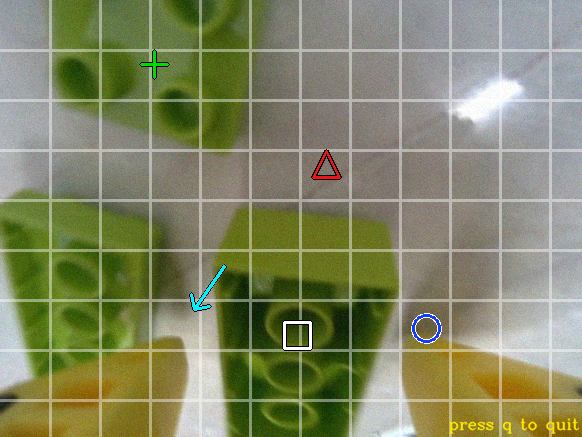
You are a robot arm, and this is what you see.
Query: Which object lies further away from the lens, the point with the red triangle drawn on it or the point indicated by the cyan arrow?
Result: The point indicated by the cyan arrow is deeper.
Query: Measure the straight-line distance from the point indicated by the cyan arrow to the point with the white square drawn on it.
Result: roughly 1.6 inches
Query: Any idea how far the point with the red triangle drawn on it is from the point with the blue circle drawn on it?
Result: Just about 2.2 inches.
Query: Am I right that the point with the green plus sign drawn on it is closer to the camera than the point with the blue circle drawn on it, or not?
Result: Yes
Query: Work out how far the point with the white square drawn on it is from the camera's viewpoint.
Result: It's roughly 2.9 inches from the lens.
